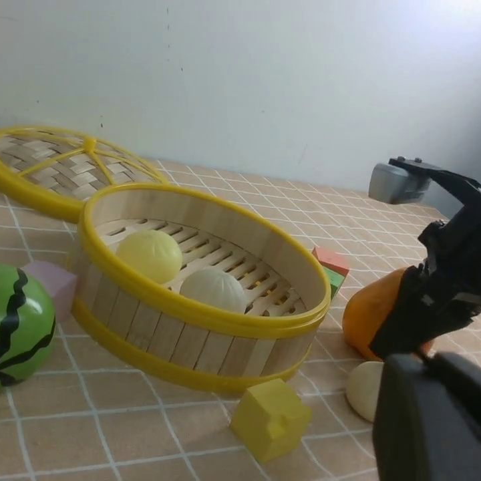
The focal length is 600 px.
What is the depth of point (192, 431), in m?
0.40
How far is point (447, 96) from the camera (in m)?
1.07
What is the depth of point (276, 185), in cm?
98.0
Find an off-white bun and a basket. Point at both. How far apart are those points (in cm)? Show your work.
Off-white bun: pixel (363, 378), depth ≈ 47.7 cm
Basket: pixel (212, 349), depth ≈ 42.7 cm
Gap across the image ≈ 12.5 cm
Depth gap = 47.7 − 42.7 = 5.0 cm
Straight-line distance = √(gap across the image² + depth gap²) = √(12.5² + 5.0²) = 13.5 cm
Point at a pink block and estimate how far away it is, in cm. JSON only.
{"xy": [55, 278], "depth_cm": 44.0}
